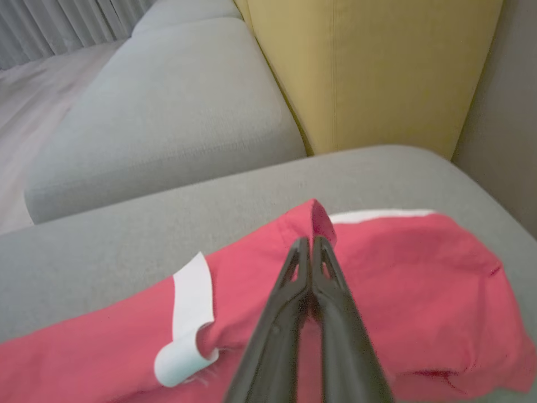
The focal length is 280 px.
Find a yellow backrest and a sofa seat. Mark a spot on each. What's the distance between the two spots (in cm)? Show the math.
Yellow backrest: at (375, 60), depth ≈ 40.9 cm
Sofa seat: at (179, 121), depth ≈ 54.4 cm
Gap in the image plane ≈ 36.0 cm
Depth gap = 54.4 - 40.9 = 13.5 cm
Total distance = √(gap in the image plane² + depth gap²) = √(36.0² + 13.5²) = 38.4 cm
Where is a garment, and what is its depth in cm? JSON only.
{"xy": [425, 276], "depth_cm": 21.0}
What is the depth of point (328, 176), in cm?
36.9
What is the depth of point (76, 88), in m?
1.844
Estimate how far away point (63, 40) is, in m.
2.594
